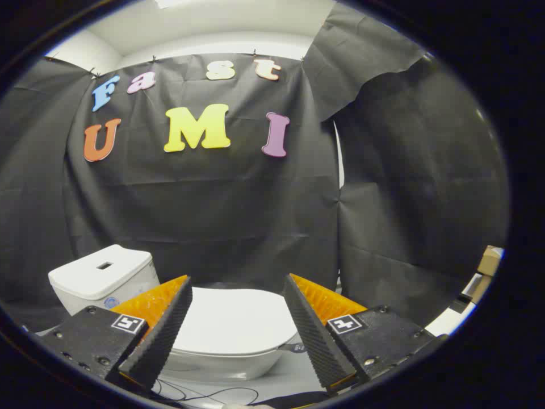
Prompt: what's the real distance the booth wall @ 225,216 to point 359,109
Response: 997 millimeters

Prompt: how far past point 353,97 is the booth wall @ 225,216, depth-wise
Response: 361 millimeters

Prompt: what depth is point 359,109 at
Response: 703 millimeters

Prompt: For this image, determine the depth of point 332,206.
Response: 1046 millimeters

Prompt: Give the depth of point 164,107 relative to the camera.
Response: 833 millimeters

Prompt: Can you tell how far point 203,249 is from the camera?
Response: 1029 millimeters

